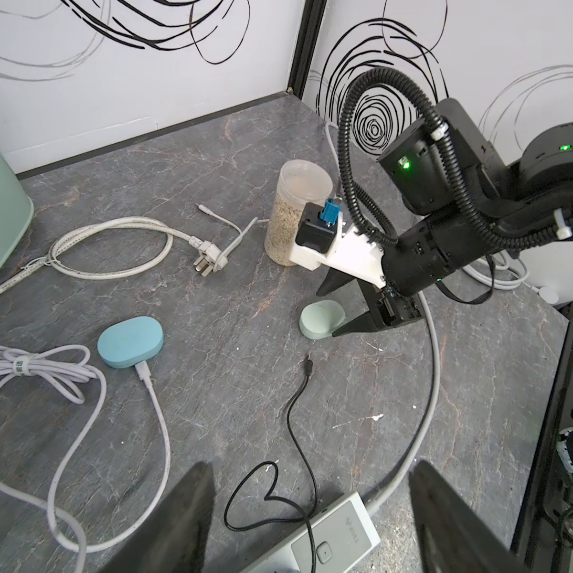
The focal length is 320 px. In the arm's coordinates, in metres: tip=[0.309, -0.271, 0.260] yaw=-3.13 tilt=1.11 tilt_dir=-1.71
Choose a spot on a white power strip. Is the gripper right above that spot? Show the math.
White power strip: pixel (346, 535)
Going straight down, the gripper lands at: (231, 512)
Offset right in the picture ≈ 0.099 m
Offset up in the picture ≈ -0.016 m
Picture right, in the arm's axes = (cos(yaw), sin(yaw)) = (cos(-3.13), sin(-3.13)) = (-1.000, -0.012)
Picture up, in the arm's axes = (-sin(yaw), cos(yaw)) = (0.012, -1.000)
Move = offset right * picture right + offset up * picture up = 0.099 * (-1.000, -0.012) + (-0.016) * (0.012, -1.000) = (-0.099, 0.015) m
Goal = tip + move = (0.309, -0.271) + (-0.099, 0.015) = (0.210, -0.256) m
Distance to move = sqrt((-0.099)^2 + 0.015^2) = 0.100 m
Lined up (within 0.02 m)? 0.100 >= 0.02, so no
